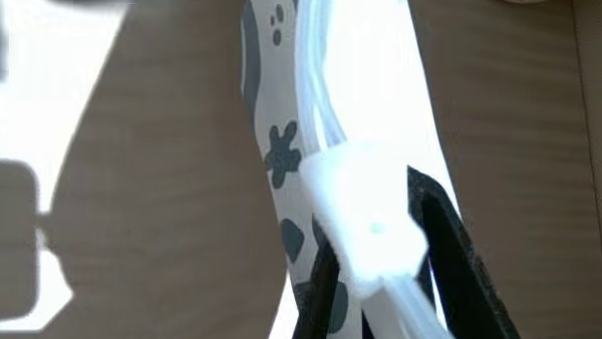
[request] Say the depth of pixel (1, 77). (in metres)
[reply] 0.20 metres
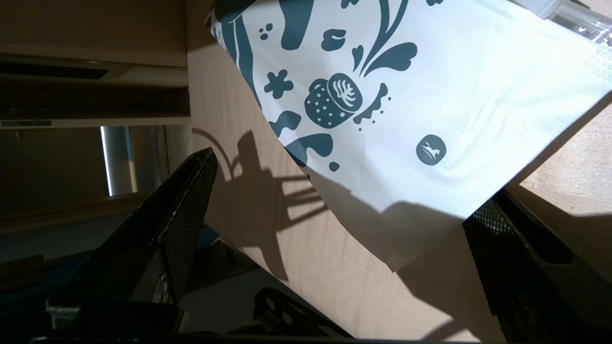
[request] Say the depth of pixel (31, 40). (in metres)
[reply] 0.26 metres
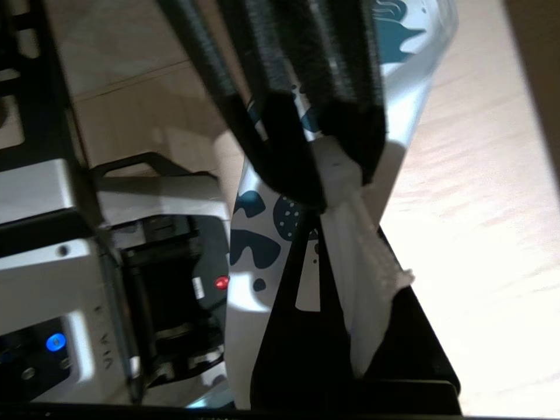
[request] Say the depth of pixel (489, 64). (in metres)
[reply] 0.23 metres
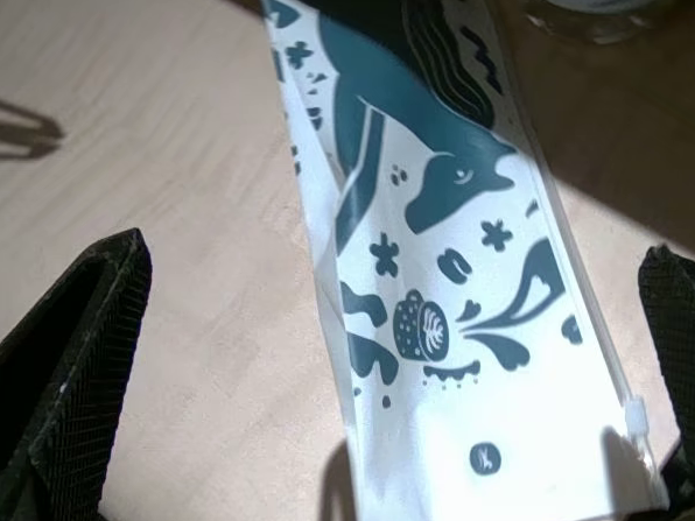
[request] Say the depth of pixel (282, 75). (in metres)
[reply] 0.33 metres
